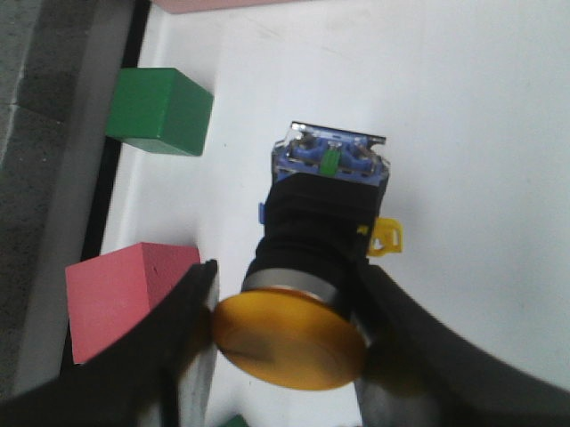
Question: What's the depth to the point at (380, 124)?
[A] 5.5 cm
[B] 16.1 cm
[C] 27.6 cm
[D] 9.5 cm
Answer: C

Question: So which is further, the point at (197, 156) or the point at (512, 390)?
[A] the point at (197, 156)
[B] the point at (512, 390)
Answer: A

Question: For this image, determine the depth of the point at (138, 166).
[A] 24.5 cm
[B] 34.9 cm
[C] 12.0 cm
[D] 17.2 cm
Answer: B

Question: Which of the two, the point at (171, 33) or the point at (393, 401), is further from the camera?
[A] the point at (171, 33)
[B] the point at (393, 401)
Answer: A

Question: Is the point at (15, 116) in excess of 50 cm from the lens?
[A] Yes
[B] No
Answer: B

Question: Measure the point at (393, 401) to the point at (15, 116), straight line.
[A] 12.9 cm
[B] 60.3 cm
[C] 27.9 cm
Answer: C

